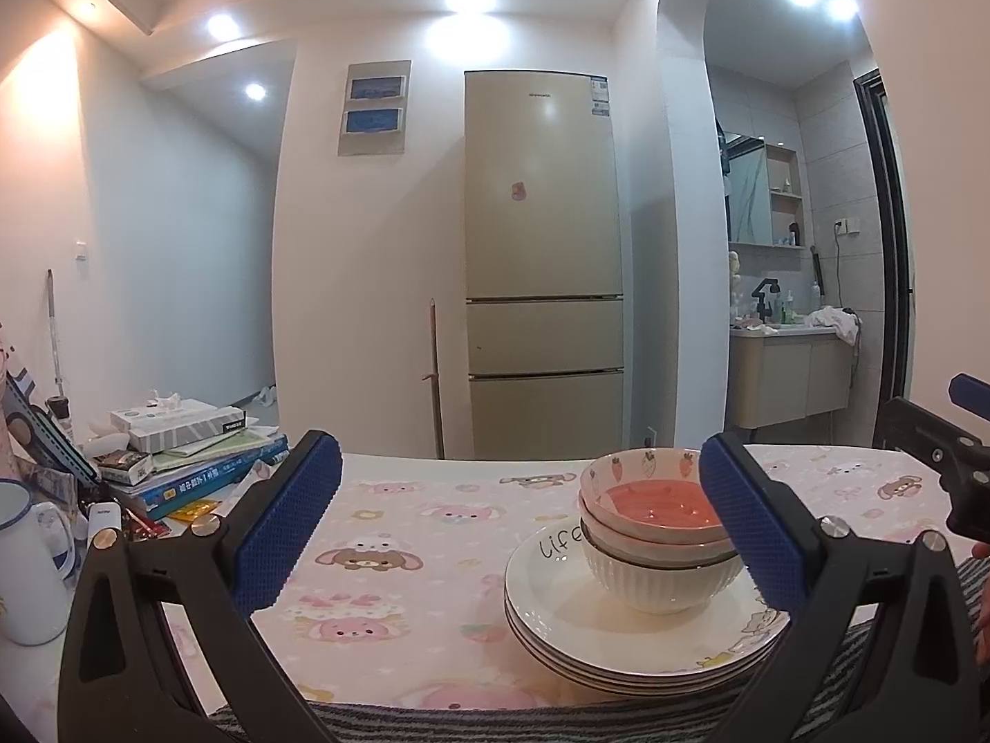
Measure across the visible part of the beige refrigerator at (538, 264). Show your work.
Real size ≈ 51.3 cm
Opposite edges: (466, 266), (621, 262)
Size in the image = √((621 - 466)² + (266 - 262)²) = 155 px
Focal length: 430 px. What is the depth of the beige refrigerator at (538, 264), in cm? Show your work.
Depth = focal length × real size / size in the image = 430 × 51.3 / 155 = 142.3 cm
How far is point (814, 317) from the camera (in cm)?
172.7
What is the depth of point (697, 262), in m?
1.505
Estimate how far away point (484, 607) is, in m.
0.265
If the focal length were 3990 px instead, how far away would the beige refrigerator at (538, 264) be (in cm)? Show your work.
Depth = focal length × real size / size in the image = 3990 × 51.3 / 155 = 1320.6 cm
